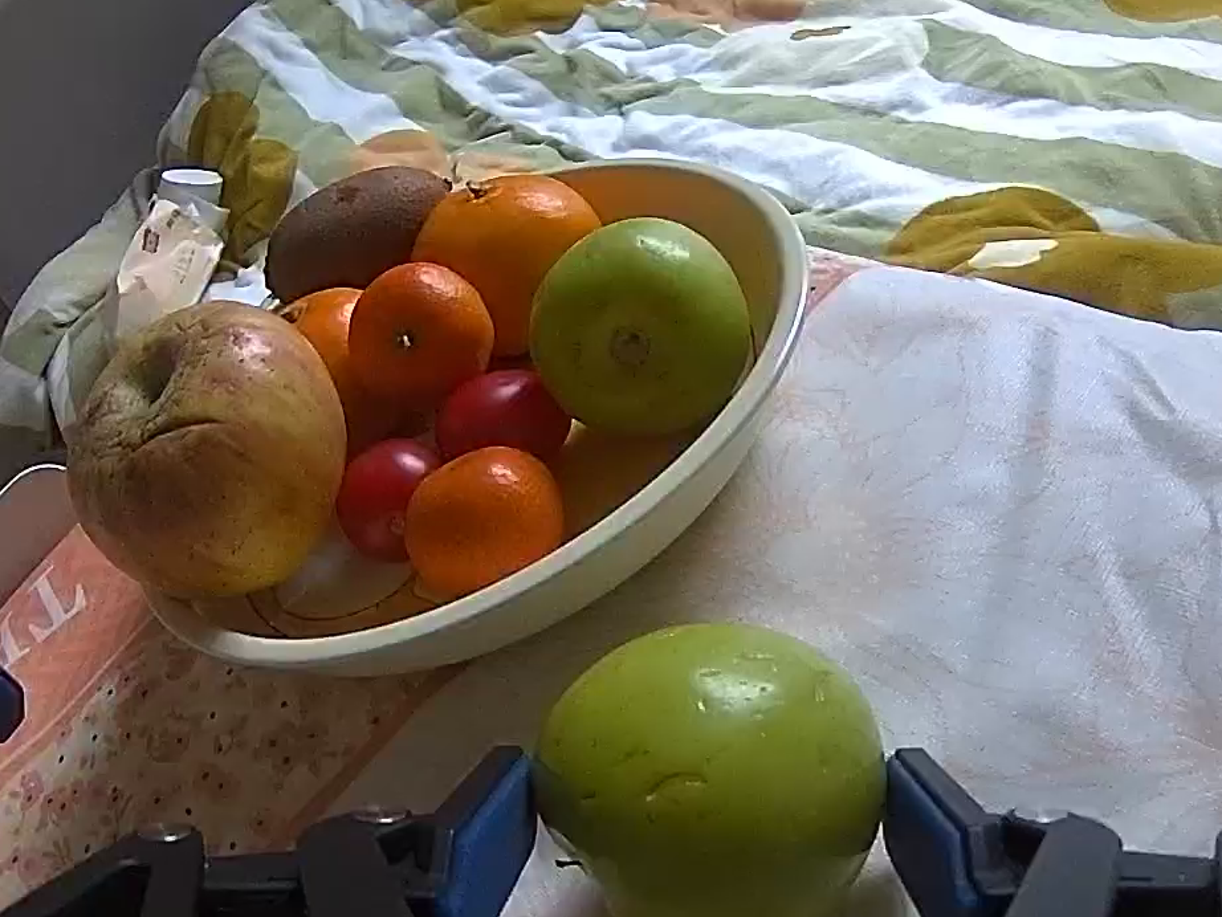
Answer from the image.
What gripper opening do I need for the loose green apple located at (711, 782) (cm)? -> I'd say 4.4 cm.
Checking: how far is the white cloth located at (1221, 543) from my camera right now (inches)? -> That's 7.2 in.
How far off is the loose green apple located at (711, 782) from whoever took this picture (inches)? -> It's 4.7 in away.
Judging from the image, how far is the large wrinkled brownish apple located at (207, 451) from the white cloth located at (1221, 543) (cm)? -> Looks like 21.3 cm.
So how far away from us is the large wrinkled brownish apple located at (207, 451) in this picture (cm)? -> I'd say 19.2 cm.
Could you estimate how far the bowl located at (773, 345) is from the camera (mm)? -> The camera is 214 mm from the bowl located at (773, 345).
